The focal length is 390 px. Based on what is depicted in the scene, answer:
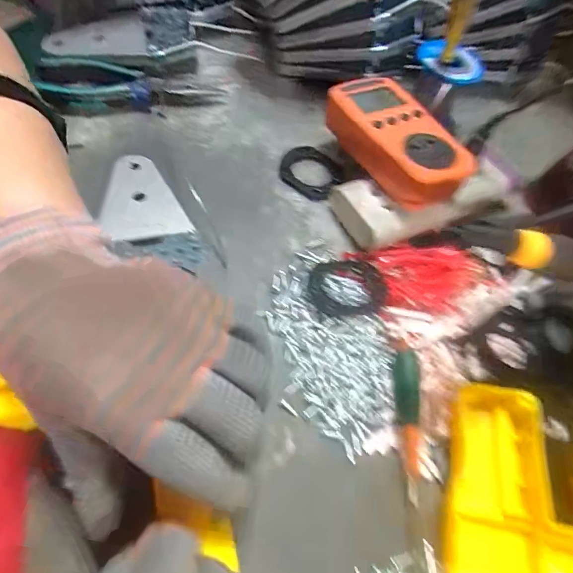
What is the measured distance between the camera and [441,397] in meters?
0.254

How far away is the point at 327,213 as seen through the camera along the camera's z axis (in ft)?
1.097

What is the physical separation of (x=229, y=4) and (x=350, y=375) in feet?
1.250

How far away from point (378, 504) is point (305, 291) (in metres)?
0.145

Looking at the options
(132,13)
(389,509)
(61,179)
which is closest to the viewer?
(61,179)

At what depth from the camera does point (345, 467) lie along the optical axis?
9.51 inches

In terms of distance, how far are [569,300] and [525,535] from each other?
189 millimetres

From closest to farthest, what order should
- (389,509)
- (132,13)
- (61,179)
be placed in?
(61,179), (389,509), (132,13)

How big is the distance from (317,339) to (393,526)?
0.119m

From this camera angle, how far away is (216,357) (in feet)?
0.524

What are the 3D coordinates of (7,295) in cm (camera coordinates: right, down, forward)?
(-11.1, 0.3, 15.6)

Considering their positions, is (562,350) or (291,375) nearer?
(291,375)

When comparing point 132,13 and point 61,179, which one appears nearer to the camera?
point 61,179

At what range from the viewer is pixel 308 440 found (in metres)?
0.245

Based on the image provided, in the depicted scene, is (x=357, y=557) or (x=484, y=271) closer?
(x=357, y=557)

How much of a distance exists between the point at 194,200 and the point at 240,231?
0.140ft

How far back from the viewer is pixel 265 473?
0.235m

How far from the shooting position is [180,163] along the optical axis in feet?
1.083

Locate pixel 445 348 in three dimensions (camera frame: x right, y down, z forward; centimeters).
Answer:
(10.8, 4.3, 26.6)

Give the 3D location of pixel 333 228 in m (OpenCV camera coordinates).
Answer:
(0.039, -0.048, 0.324)

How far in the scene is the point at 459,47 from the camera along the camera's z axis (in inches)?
15.29

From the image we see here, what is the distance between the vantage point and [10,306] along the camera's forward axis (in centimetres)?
15.4

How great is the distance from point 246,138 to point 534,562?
0.363 meters
